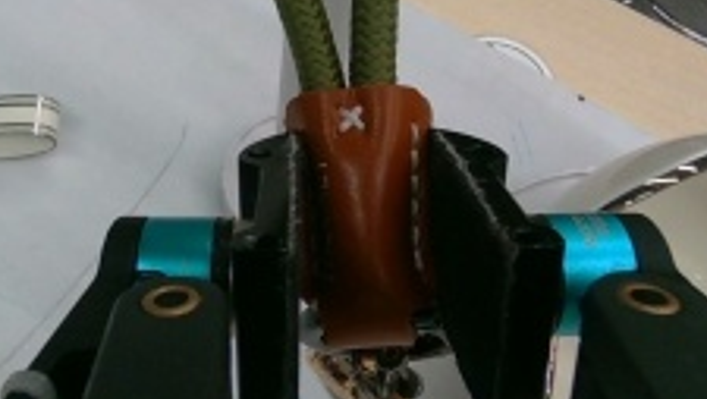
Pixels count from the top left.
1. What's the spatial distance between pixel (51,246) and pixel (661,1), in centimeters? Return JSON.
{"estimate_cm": 104.4}
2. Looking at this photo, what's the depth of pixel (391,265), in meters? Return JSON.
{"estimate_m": 0.087}
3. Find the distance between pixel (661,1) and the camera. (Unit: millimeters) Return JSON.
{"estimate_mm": 1058}
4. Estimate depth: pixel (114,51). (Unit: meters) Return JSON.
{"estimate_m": 0.282}
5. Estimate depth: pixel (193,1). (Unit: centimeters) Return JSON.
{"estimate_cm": 29.8}
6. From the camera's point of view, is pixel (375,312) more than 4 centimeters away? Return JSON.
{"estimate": true}
